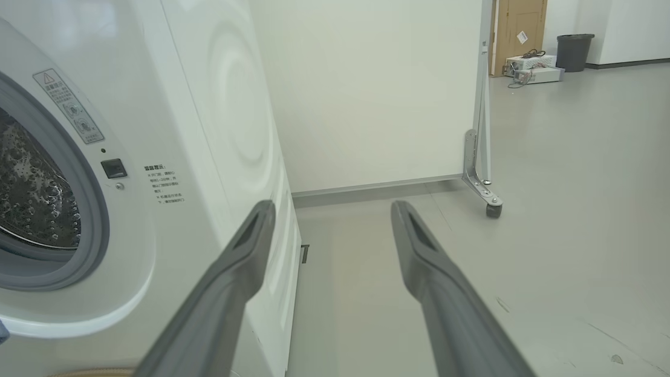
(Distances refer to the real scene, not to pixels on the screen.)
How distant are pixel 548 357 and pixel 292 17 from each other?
102.1cm

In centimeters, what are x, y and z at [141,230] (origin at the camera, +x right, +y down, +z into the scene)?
(-25.0, 5.4, 36.1)

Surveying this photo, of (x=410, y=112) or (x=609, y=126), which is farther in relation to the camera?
(x=609, y=126)

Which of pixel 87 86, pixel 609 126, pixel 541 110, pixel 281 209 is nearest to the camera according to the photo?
pixel 87 86

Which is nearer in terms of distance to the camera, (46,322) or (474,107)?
(46,322)

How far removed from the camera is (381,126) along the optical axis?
1012 millimetres

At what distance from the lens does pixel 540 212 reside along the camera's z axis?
97.1 centimetres

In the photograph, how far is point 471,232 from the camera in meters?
0.932

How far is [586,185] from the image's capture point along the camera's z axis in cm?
107.3

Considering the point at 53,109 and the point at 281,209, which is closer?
the point at 53,109

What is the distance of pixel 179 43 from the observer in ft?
1.048

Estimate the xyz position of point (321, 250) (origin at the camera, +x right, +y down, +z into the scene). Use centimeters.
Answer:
(-5.0, 20.5, 97.0)

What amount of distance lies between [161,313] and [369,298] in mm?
495

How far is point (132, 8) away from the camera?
25.3 centimetres

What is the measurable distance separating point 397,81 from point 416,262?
3.137 feet

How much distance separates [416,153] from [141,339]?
933mm

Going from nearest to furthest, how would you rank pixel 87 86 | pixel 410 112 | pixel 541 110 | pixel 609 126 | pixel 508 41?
1. pixel 87 86
2. pixel 410 112
3. pixel 609 126
4. pixel 541 110
5. pixel 508 41

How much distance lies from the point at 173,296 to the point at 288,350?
31.8 centimetres

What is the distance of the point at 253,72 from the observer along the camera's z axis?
2.036 feet

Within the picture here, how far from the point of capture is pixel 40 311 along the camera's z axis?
42.3 centimetres

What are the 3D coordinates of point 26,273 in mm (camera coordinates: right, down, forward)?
(-475, 130, 405)

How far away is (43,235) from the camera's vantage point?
18.35 inches

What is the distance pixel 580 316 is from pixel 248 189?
2.380ft
